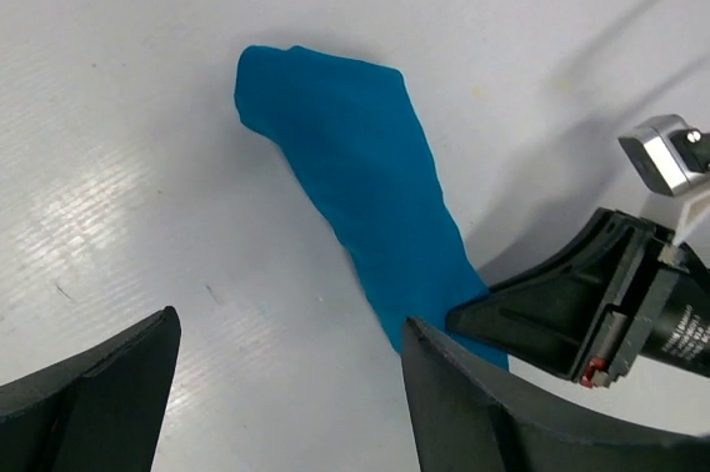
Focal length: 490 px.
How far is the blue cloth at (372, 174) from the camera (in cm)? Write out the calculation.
Physical size ~ 18.7 cm
Opposite edges: (288, 49), (460, 304)
Size in the image = sqrt((460 - 288)**2 + (304 - 49)**2) = 308 px
Depth = focal length * physical size / size in the image = 490 * 18.7 / 308 = 29.8 cm
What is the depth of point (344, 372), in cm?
34.3
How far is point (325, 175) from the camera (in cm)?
28.8
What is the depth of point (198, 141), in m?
0.289
